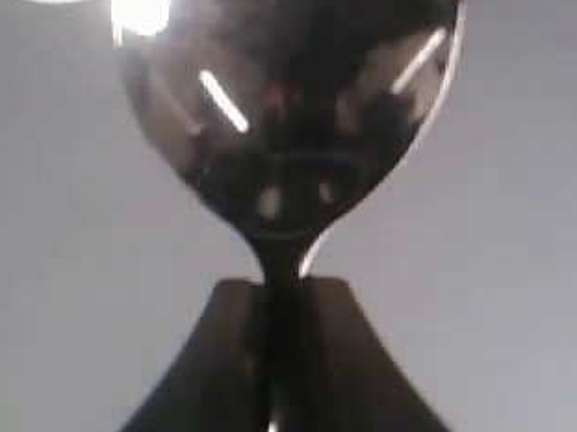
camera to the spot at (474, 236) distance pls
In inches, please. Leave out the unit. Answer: 23.2
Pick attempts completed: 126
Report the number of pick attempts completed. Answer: 126 pick attempts
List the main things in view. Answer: Shiny metal spoon, dark gripper fingers, plain grey background
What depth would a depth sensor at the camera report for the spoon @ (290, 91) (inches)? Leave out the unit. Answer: 4.2
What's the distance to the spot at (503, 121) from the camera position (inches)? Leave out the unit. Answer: 23.1
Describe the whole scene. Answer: A shiny metal spoon is seen close up, with its handle between two dark gripper fingers at the bottom of the view. Its bowl fills the upper middle and shows bright reflections of lights. The background is plain grey, and the image is rather blurry.
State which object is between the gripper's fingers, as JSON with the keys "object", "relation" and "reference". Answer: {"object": "spoon", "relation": "between", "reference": "gripper fingers"}
